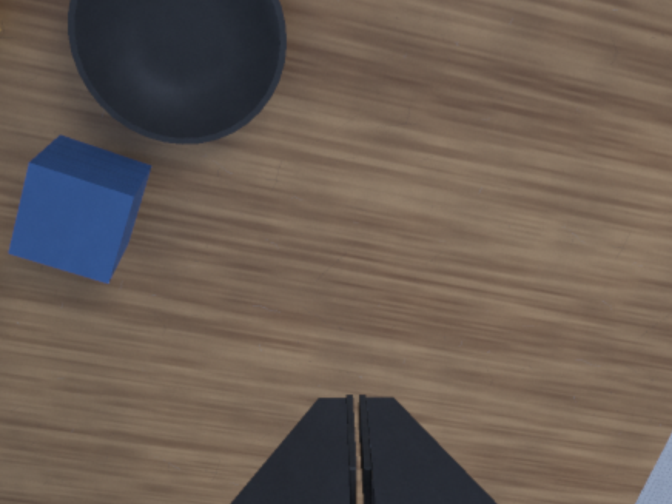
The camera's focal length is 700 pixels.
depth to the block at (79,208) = 0.323 metres.
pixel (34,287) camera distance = 0.390 metres.
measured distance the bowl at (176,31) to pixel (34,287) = 0.165 metres.
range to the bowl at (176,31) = 0.335 metres.
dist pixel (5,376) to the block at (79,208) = 0.151 metres.
